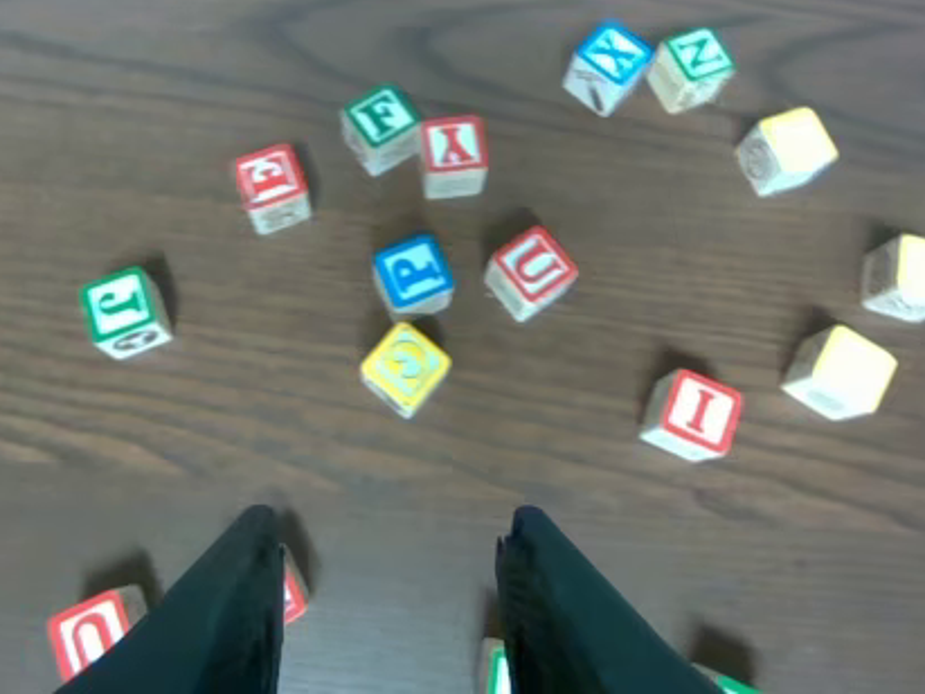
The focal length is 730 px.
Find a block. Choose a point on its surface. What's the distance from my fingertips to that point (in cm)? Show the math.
Where the fingertips would meet: at (378, 548), depth: about 9.5 cm
Block: at (842, 368), depth: about 32.7 cm
Forward = object depth - fingertip depth = 32.7 - 9.5 = 23.2 cm
Right of the fingertips: about 20.7 cm
Down from the fingertips: about 0.2 cm
Total distance = sqrt(forward^2 + right^2 + down^2) = sqrt(23.2^2 + 20.7^2 + 0.2^2) = 31.1 cm
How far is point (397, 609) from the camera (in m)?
0.33
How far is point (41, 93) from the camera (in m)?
0.41
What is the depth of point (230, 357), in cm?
36.1
